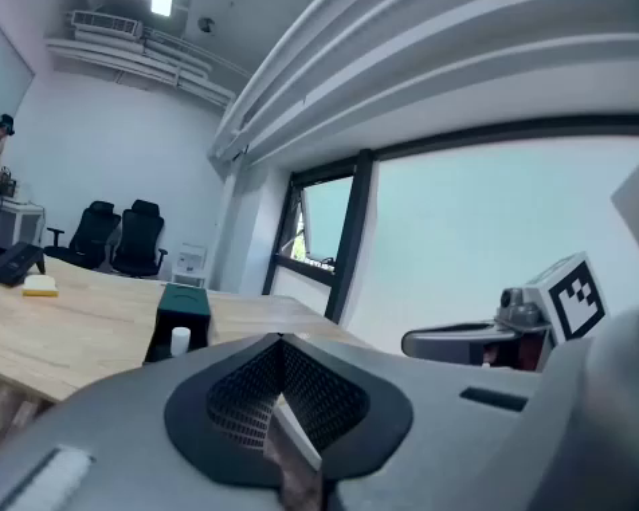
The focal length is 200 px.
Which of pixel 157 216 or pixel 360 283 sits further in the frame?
pixel 157 216

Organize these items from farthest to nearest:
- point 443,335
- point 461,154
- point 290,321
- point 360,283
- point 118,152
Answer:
point 118,152, point 360,283, point 461,154, point 290,321, point 443,335

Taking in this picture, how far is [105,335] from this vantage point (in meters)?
0.307

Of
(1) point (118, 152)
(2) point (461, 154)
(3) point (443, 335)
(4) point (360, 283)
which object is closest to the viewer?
(3) point (443, 335)

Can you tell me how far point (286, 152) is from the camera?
1.647 m

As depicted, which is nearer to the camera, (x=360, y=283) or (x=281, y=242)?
(x=360, y=283)

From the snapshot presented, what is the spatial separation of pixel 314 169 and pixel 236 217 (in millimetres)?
1245

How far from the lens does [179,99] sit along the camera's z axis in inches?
74.95

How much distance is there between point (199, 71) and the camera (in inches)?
64.32

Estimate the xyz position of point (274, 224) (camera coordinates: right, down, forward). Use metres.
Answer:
(-0.452, -0.314, 2.000)

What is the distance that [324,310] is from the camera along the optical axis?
1.472 m

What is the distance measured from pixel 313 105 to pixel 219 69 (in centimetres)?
197.3

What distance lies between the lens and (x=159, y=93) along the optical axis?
169.4 cm

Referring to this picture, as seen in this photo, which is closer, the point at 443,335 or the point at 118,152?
the point at 443,335

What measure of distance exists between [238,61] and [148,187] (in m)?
2.006

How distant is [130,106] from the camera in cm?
150.0

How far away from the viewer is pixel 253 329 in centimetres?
66.0

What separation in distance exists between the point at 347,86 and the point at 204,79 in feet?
6.643

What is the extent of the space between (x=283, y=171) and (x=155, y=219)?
5.598 feet

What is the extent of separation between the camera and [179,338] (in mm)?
369

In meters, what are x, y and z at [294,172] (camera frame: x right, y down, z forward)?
(-0.246, -0.879, 2.017)

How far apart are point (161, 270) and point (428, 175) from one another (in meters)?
3.025

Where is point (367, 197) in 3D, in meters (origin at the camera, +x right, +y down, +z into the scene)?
(0.326, -0.382, 1.333)
